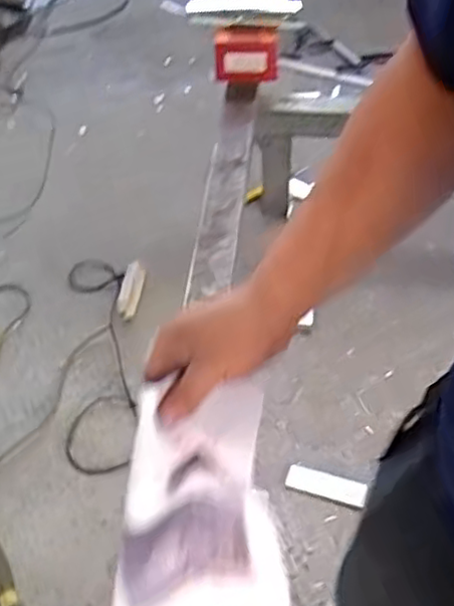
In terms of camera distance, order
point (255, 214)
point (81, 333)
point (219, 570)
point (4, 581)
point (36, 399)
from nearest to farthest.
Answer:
point (219, 570) → point (4, 581) → point (36, 399) → point (81, 333) → point (255, 214)

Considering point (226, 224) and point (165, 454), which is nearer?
point (165, 454)

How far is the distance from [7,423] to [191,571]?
3.438ft

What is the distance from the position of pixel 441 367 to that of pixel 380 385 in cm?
14.5

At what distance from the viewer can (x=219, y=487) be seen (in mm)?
568

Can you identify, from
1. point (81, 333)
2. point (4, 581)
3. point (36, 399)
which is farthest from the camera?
point (81, 333)

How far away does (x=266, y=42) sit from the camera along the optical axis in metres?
1.77

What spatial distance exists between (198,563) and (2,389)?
1246 millimetres

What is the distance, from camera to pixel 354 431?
1575mm

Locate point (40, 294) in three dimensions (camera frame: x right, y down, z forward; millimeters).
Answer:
(-551, -25, 2105)

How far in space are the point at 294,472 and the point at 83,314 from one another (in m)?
0.72

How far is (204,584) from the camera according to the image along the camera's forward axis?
2.071 ft

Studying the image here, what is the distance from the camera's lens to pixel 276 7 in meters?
1.79

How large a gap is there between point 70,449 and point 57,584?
0.29m

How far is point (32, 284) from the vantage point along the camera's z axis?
210.4 centimetres

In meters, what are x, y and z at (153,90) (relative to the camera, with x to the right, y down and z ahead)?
(-0.295, -0.846, 2.797)

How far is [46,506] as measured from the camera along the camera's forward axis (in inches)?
56.95

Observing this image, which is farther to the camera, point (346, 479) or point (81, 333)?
point (81, 333)

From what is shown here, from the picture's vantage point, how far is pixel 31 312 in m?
1.82

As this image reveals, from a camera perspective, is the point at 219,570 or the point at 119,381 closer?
the point at 219,570

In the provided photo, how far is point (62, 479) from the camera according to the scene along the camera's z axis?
1.52 metres

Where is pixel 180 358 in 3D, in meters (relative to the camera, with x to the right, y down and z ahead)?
(-0.034, 0.040, 0.516)

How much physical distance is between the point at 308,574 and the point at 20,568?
547mm
